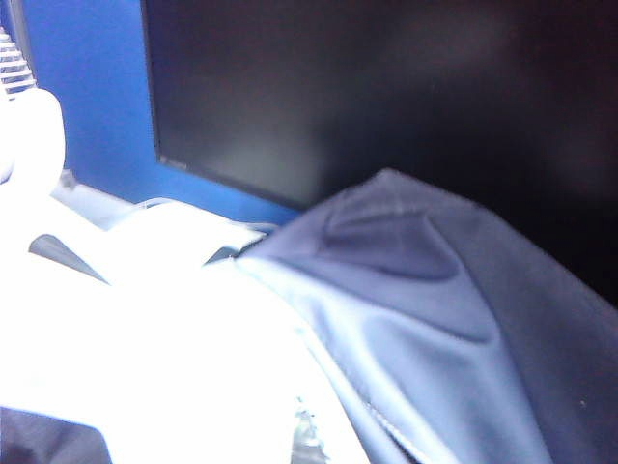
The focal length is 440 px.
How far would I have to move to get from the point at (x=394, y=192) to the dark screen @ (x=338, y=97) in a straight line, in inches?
3.3 in
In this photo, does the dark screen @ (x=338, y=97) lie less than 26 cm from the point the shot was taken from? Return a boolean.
false
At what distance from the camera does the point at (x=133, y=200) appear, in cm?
72.2 cm
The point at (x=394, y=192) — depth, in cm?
33.6 cm
